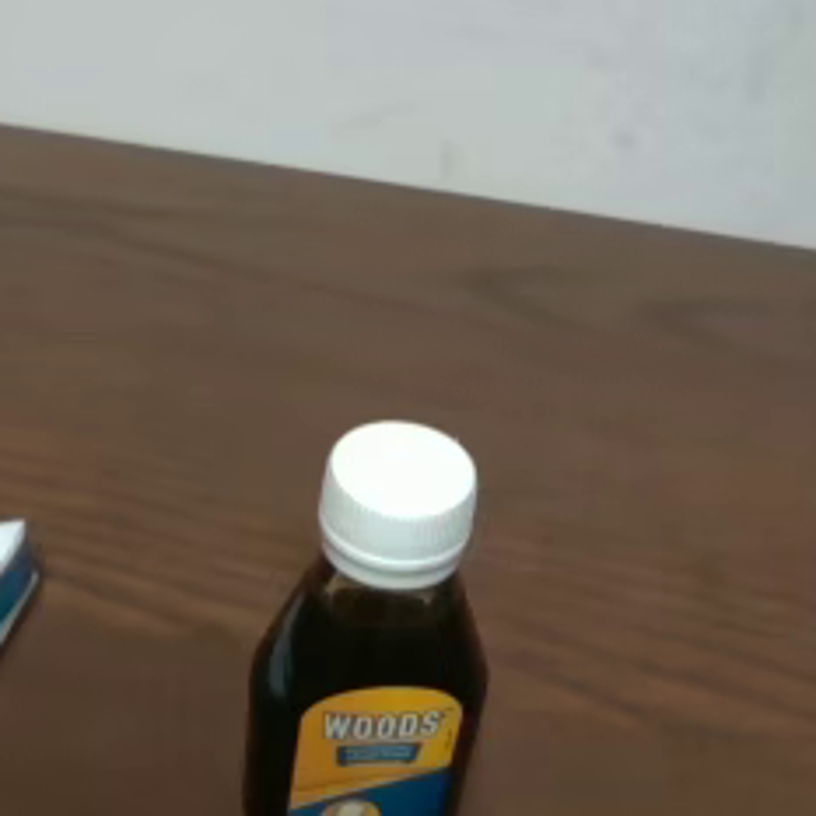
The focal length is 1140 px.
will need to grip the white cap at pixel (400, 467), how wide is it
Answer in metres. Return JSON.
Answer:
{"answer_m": 0.029}
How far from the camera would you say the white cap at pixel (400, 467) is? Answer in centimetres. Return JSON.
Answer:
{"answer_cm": 22.1}
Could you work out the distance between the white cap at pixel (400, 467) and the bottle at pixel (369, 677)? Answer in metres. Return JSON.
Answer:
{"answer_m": 0.045}
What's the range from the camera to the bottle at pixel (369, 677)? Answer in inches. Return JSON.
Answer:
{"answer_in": 9.1}
